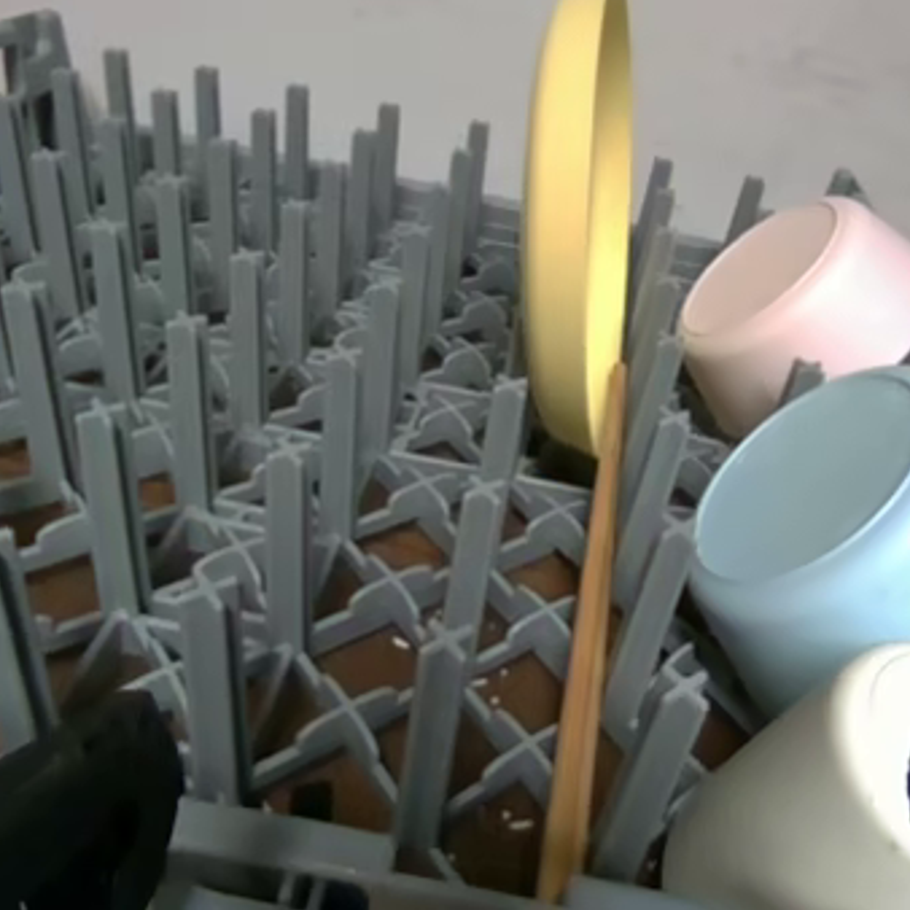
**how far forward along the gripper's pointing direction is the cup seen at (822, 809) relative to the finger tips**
Approximately 51mm

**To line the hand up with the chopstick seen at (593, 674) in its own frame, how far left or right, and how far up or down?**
19mm to the right, then 114mm down

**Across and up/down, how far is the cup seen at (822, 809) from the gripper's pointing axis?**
58mm to the right, then 70mm down

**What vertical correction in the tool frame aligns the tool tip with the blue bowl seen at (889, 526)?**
47mm down

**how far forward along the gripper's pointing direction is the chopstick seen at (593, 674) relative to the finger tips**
Approximately 139mm

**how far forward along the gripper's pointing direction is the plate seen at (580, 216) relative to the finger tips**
Approximately 190mm

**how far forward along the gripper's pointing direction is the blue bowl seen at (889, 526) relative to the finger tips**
Approximately 119mm

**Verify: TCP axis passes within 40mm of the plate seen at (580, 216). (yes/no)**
Yes

